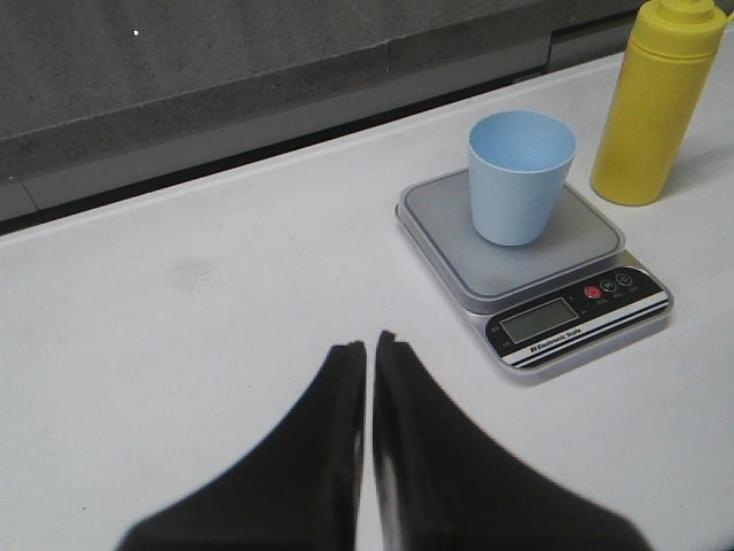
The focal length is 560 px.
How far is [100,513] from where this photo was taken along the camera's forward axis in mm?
354

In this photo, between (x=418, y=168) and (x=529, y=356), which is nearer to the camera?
(x=529, y=356)

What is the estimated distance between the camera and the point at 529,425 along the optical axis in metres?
0.38

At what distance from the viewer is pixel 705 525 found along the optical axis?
0.33 meters

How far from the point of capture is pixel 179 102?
0.53m

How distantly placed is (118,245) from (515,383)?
0.37m

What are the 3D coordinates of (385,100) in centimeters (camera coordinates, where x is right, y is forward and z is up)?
(2.0, 62.8, 16.7)

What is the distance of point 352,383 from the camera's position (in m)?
0.10

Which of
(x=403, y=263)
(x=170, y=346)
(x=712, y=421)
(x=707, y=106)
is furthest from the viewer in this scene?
(x=707, y=106)

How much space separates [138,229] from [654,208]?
48.0 centimetres

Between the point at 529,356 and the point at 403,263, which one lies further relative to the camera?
the point at 403,263

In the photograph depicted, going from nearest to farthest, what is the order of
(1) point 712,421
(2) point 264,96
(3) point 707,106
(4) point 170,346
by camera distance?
(1) point 712,421, (4) point 170,346, (2) point 264,96, (3) point 707,106

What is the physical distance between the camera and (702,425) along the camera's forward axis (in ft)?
1.21

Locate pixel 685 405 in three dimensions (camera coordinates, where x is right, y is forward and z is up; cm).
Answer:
(21.2, 38.0, -10.4)

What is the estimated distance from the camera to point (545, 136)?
1.378ft

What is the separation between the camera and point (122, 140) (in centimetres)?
53.0

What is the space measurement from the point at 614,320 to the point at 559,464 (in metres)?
0.11

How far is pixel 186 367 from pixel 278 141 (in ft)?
0.91

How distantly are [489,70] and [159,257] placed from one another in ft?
1.38

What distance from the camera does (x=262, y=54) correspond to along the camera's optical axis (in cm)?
56.6

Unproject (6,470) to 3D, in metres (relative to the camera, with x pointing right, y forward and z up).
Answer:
(-0.241, 0.377, -0.147)

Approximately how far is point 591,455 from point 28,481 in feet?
1.20

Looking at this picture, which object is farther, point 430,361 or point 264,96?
point 264,96
